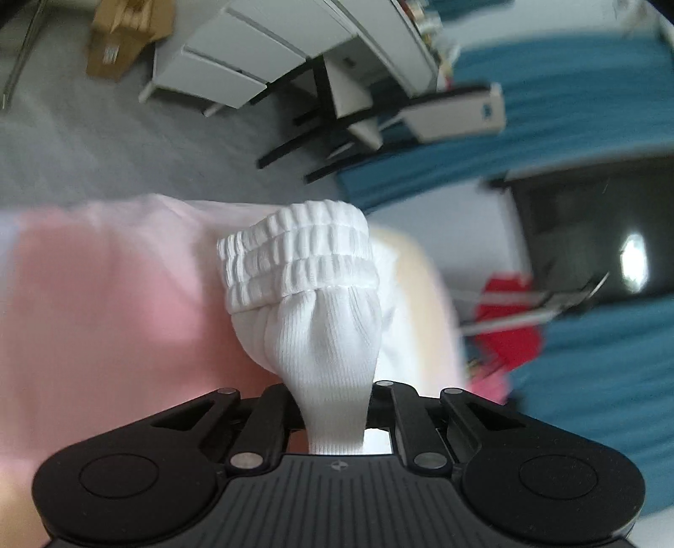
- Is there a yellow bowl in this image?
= No.
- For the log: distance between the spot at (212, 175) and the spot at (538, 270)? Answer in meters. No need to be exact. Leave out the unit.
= 1.7
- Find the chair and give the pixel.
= (421, 114)
